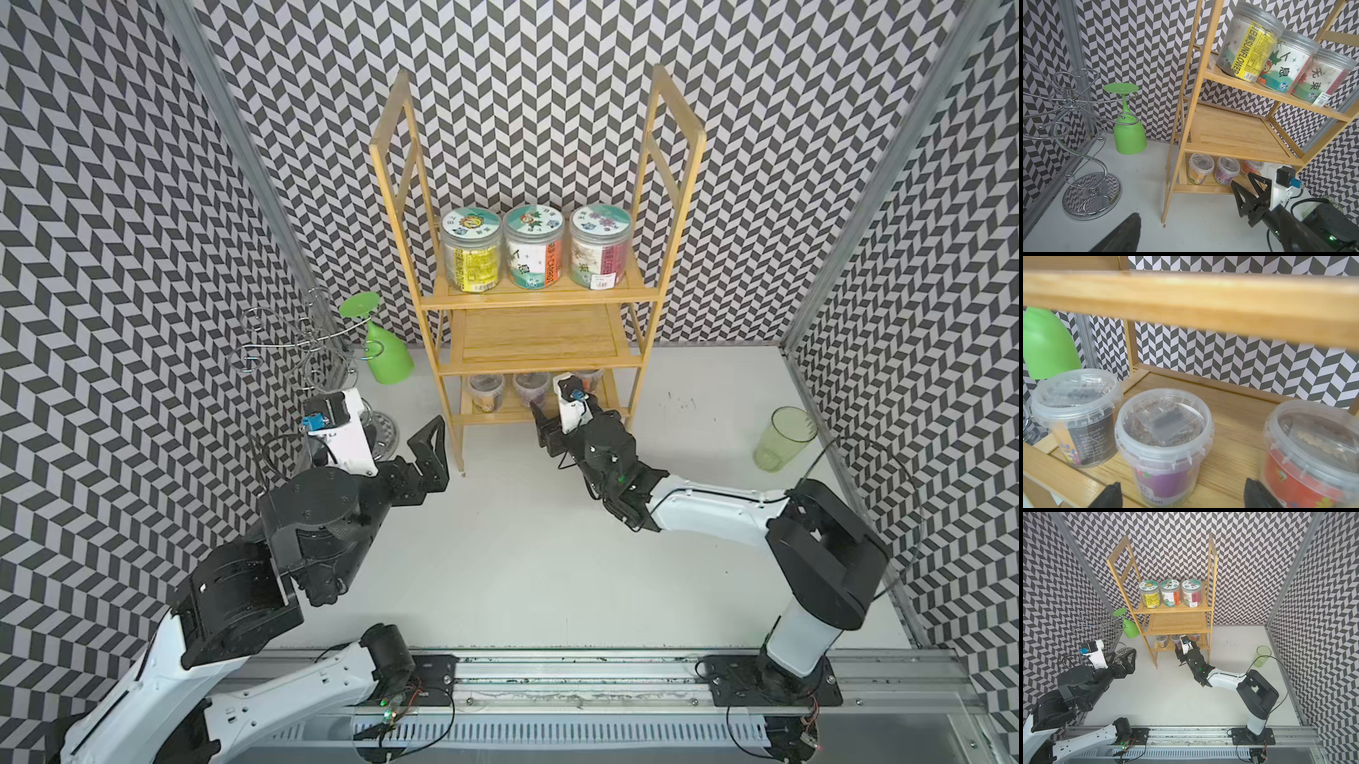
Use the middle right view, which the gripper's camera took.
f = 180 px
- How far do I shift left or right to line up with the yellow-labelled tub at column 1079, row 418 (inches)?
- 2.8 inches to the left
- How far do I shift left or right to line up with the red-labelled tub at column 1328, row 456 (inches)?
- 3.6 inches to the right
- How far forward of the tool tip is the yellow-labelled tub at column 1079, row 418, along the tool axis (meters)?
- about 0.046 meters
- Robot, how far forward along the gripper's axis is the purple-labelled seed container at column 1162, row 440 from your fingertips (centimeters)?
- about 2.8 centimeters
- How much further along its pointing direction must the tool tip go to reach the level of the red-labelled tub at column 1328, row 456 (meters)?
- about 0.017 meters
